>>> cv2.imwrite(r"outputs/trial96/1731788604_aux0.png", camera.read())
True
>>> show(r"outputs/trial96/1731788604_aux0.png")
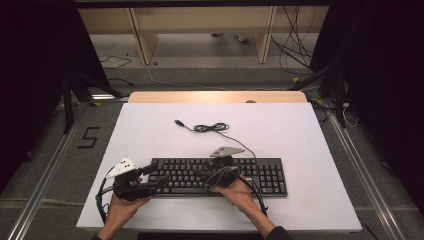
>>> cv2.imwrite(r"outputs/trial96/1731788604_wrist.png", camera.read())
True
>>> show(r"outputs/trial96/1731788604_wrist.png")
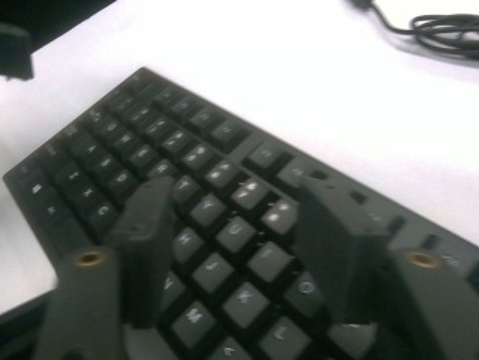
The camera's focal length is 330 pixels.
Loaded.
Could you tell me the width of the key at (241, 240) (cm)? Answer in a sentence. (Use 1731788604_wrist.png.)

I'd put it at 1.4cm.

